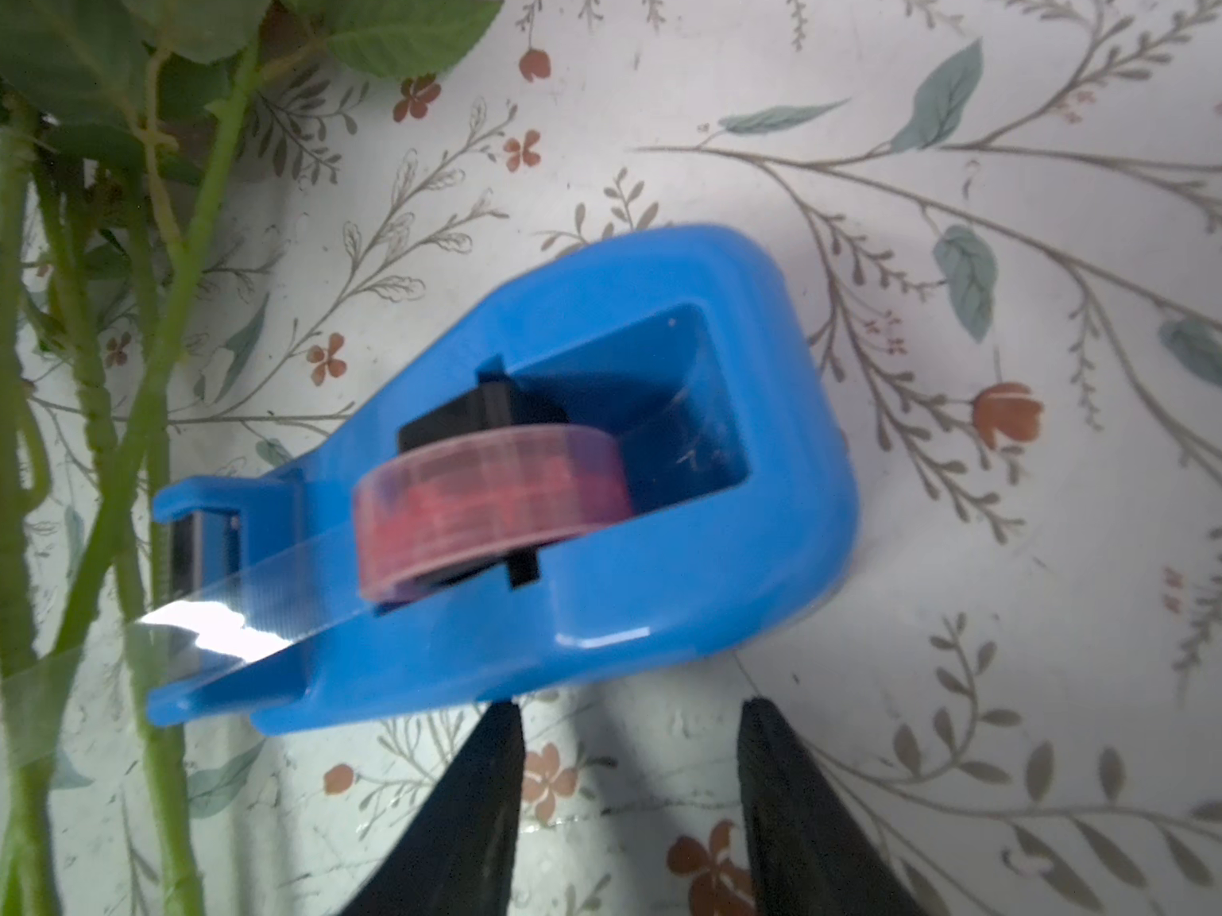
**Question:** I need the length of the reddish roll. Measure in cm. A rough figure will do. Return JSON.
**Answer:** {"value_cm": 4}

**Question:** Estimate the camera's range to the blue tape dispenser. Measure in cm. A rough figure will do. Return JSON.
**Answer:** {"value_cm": 9}

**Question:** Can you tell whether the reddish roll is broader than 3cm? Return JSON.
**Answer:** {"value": false}

